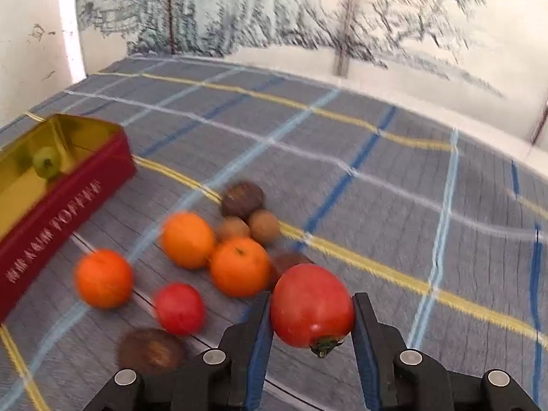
1. Width across the red tomato-like fruit at (309, 304), please. Measure in inches. Answer in JSON.
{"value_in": 1.3}
2. If I'm looking through this camera, how far away is the red tomato-like fruit at (309, 304)? Measure in inches. Answer in JSON.
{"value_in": 4.0}
